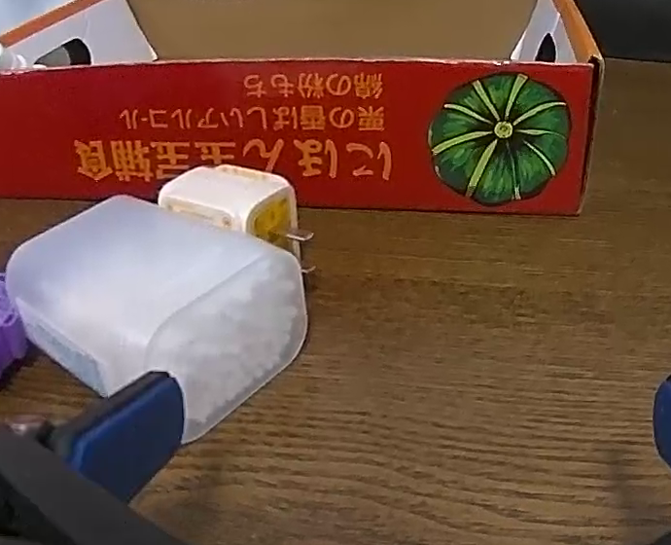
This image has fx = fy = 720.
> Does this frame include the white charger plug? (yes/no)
yes
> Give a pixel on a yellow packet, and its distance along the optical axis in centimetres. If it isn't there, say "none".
none
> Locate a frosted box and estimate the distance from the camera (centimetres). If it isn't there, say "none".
(157, 313), 19.5 cm
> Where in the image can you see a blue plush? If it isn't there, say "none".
none
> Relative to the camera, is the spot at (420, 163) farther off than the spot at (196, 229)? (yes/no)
yes
